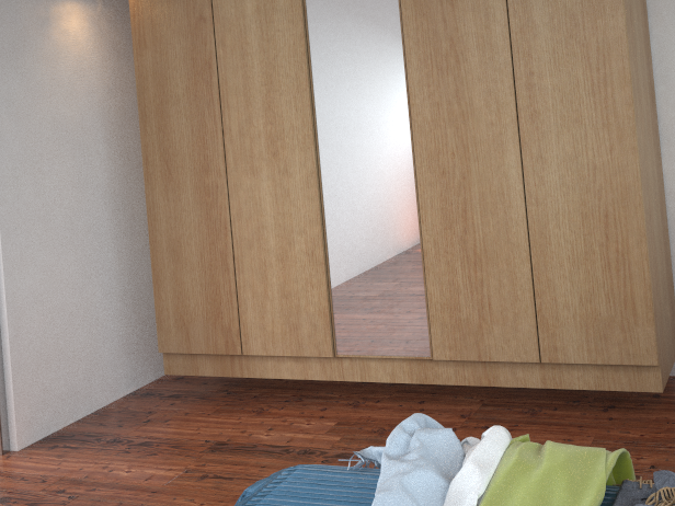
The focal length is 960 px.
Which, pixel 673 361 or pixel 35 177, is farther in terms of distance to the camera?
pixel 35 177

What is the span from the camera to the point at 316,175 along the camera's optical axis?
4006 millimetres

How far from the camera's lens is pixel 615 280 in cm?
354

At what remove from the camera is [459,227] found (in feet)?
12.4

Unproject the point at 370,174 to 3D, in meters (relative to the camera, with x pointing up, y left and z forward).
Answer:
(0.32, -0.14, 3.91)

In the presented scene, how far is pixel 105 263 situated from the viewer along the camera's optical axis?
181 inches

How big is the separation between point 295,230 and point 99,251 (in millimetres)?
1023

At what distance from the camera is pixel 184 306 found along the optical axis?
4421mm

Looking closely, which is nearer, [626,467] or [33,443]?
[626,467]

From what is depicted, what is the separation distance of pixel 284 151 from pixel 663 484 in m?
2.29

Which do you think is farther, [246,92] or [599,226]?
[246,92]

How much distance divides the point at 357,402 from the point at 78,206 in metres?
1.51

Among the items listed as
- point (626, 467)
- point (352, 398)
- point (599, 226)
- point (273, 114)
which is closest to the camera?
point (626, 467)

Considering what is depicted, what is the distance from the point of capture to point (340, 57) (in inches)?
152

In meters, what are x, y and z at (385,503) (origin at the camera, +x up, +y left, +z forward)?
(-0.56, -0.12, 2.36)

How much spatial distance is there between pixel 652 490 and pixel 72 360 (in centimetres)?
284

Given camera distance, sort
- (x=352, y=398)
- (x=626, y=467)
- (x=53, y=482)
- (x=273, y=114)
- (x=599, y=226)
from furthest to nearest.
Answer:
(x=352, y=398) → (x=273, y=114) → (x=53, y=482) → (x=599, y=226) → (x=626, y=467)

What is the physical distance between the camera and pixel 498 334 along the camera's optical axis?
3787 mm

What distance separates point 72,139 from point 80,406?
117 cm

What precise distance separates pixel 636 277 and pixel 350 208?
117 cm

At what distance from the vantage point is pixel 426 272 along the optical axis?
3.87 meters

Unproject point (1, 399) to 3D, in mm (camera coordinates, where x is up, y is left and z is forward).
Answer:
(-560, 1336, 4141)

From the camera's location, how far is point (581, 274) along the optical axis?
141 inches
